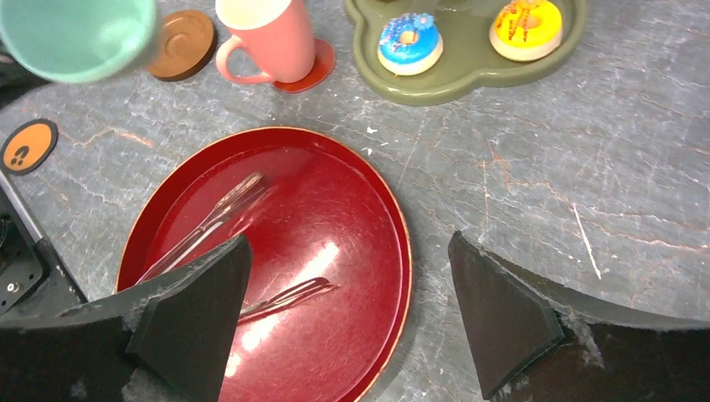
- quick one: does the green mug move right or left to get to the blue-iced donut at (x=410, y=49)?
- right
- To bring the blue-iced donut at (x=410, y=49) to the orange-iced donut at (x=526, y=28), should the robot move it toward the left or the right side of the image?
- right
